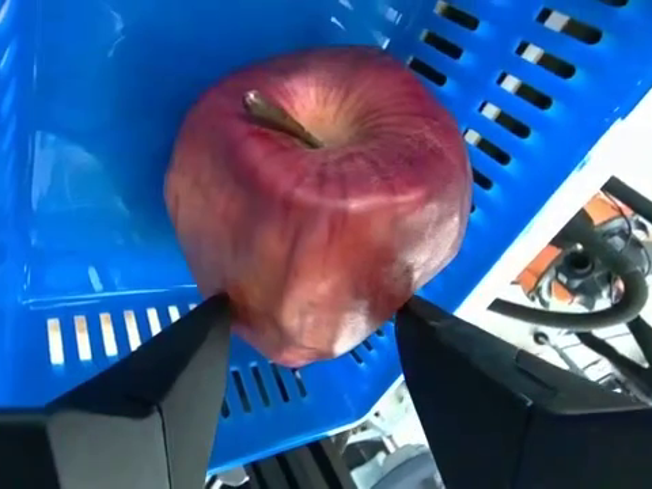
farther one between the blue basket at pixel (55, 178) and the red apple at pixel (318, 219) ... The blue basket.
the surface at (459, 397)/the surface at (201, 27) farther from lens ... The surface at (201, 27).
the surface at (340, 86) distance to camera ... 114 mm.
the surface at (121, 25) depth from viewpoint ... 111 mm.
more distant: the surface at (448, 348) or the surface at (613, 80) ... The surface at (613, 80).
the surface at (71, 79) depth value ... 113 mm.
